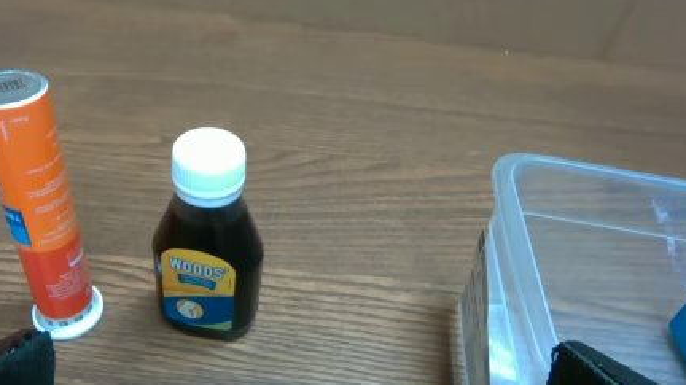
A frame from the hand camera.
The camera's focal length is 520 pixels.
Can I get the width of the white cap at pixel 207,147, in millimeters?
28 millimeters, roughly.
